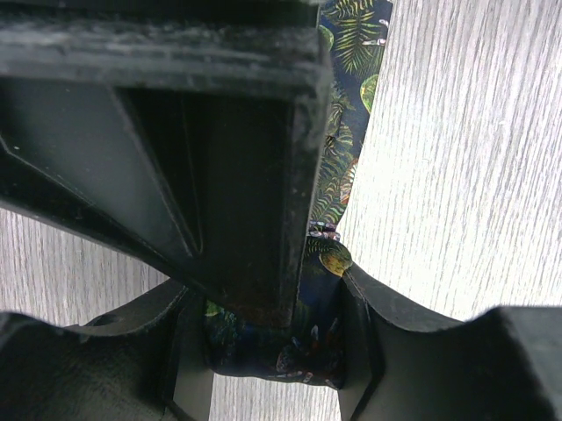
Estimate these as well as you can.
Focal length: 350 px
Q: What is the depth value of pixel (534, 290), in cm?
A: approximately 16.2 centimeters
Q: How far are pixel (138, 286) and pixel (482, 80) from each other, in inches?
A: approximately 6.7 inches
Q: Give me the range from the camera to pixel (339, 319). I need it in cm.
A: approximately 10.5 centimeters
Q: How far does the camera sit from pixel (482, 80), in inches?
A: approximately 5.5 inches
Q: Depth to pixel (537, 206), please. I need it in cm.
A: approximately 15.3 centimeters
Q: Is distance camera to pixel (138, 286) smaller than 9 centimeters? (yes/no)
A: no
